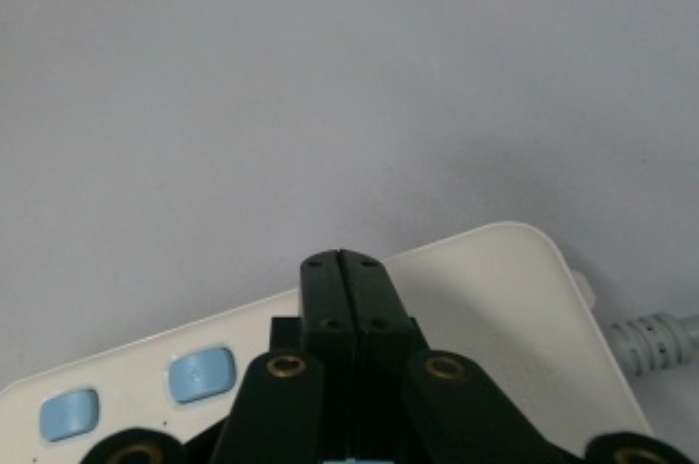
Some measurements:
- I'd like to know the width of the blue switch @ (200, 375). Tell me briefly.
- Around 11mm, I'd say.
